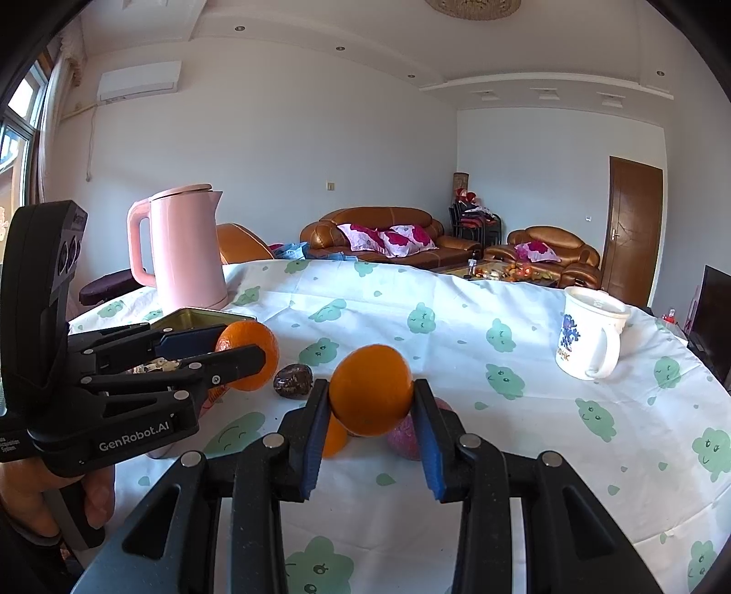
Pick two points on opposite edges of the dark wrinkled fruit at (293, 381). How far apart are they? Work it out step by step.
True size: about 3.5 cm
Edges: (291, 399), (296, 363)
Apparent size = sqrt((296 - 291)^2 + (399 - 363)^2) = 36 px
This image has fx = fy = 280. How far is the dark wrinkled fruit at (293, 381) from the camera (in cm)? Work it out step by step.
Depth = focal length * true size / apparent size = 280 * 3.5 / 36 = 27.2 cm
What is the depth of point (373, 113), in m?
2.890
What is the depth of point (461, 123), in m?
3.836
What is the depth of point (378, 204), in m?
3.358
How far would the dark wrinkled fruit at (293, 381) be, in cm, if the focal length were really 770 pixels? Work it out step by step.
Depth = focal length * true size / apparent size = 770 * 3.5 / 36 = 74.9 cm
